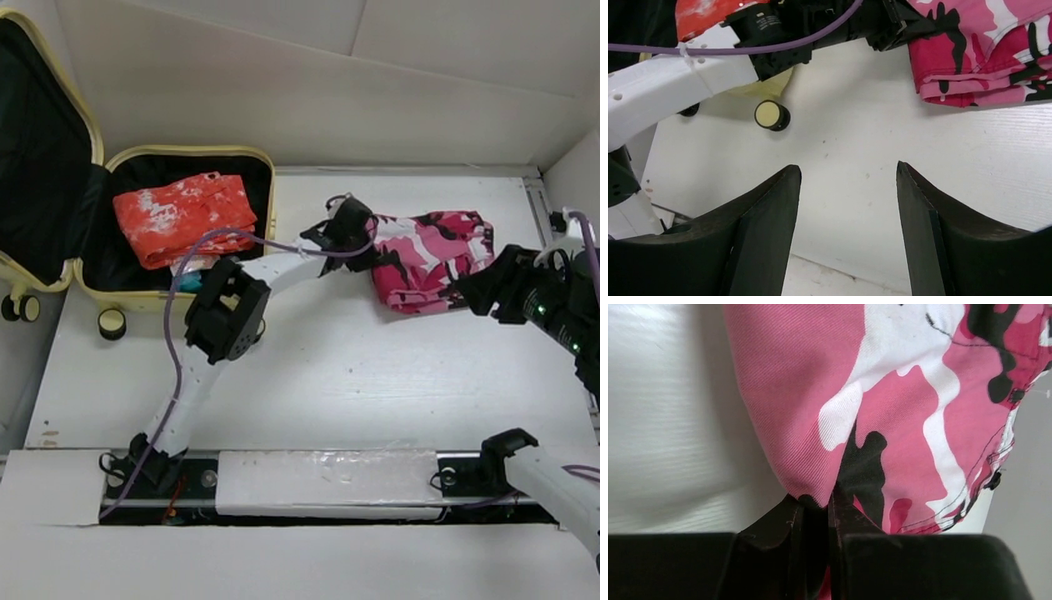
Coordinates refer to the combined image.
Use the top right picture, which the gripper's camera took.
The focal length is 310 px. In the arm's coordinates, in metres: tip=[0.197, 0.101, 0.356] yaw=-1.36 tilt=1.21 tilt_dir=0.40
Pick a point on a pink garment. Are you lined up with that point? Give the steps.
Pink garment: at (1014, 18)
Where the gripper would land if lowered straight down: (960, 204)
Error right in the picture ≈ 0.107 m
Error up in the picture ≈ 0.251 m
Picture right, in the arm's axes = (cos(yaw), sin(yaw)) = (cos(-1.36), sin(-1.36)) = (0.209, -0.978)
Picture up, in the arm's axes = (-sin(yaw), cos(yaw)) = (0.978, 0.209)
Move = error right × picture right + error up × picture up = 0.107 × (0.209, -0.978) + 0.251 × (0.978, 0.209) = (0.268, -0.052) m
New position = tip + move = (0.197, 0.101) + (0.268, -0.052) = (0.465, 0.049) m
Distance to move = √(0.268² + (-0.052)²) = 0.273 m
Lined up (within 0.02 m)? 0.273 ≥ 0.02, so no
